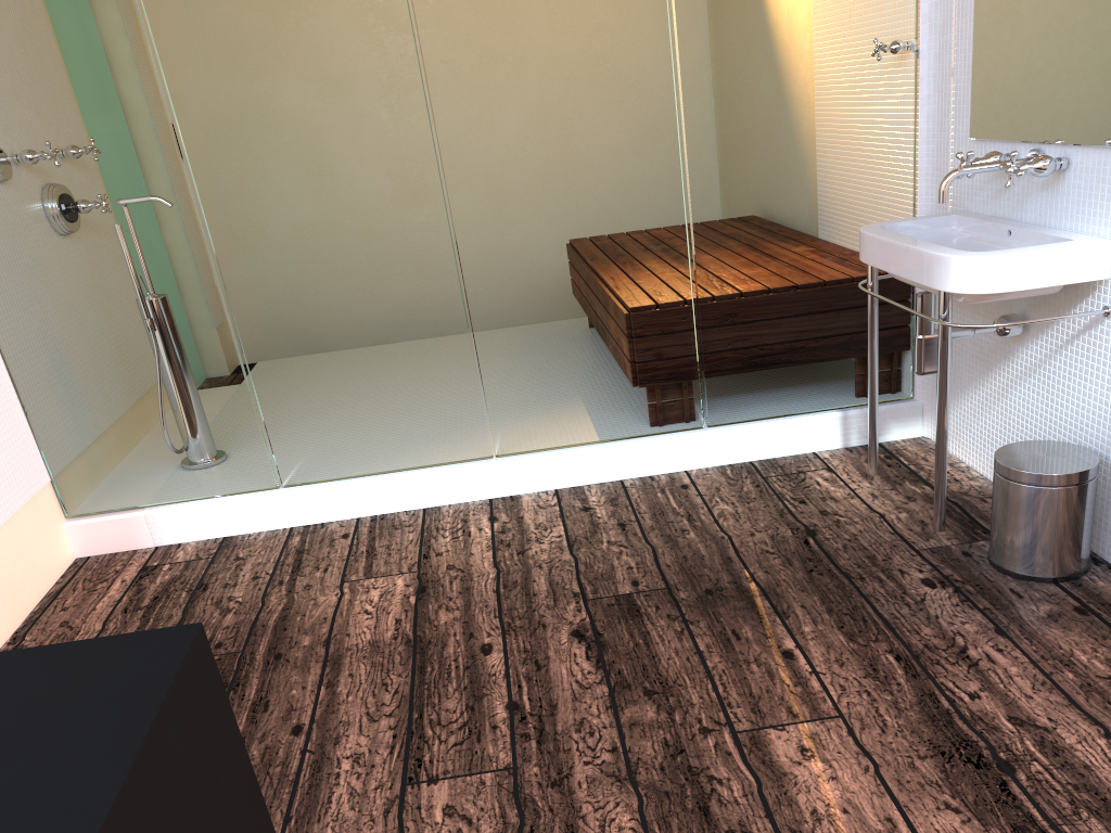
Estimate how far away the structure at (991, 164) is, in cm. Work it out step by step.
Endpoints: (939, 187), (1066, 157)
True size ≈ 30.8 cm
Size in the image = √((1066 − 939)² + (187 − 157)²) = 130 px
Focal length ≈ 960 px
Distance = focal length × true size / size in the image = 960 × 30.8 / 130 = 227.4 cm
